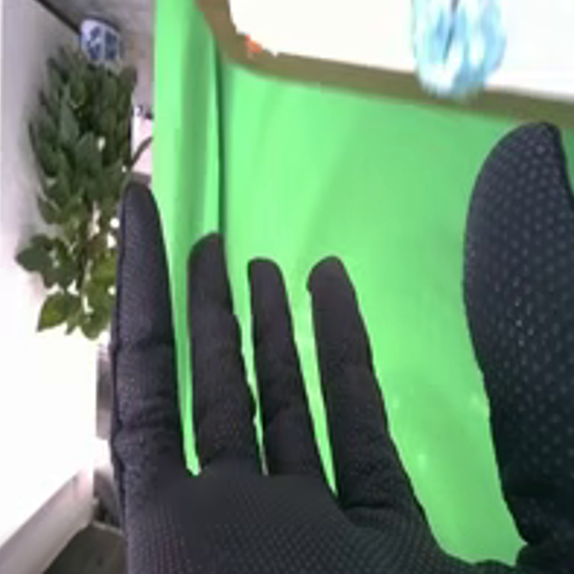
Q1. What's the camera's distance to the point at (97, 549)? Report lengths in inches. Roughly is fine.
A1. Somewhere near 101 in.

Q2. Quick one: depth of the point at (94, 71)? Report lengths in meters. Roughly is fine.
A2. It's about 2.35 m away.

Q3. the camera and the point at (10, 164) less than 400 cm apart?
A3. yep

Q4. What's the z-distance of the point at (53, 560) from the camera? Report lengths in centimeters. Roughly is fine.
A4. It's 265 cm away.

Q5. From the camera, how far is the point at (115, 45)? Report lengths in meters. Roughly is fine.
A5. The camera is 2.46 m from the point at (115, 45).

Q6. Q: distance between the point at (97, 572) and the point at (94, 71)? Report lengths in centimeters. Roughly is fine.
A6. The distance is about 208 cm.

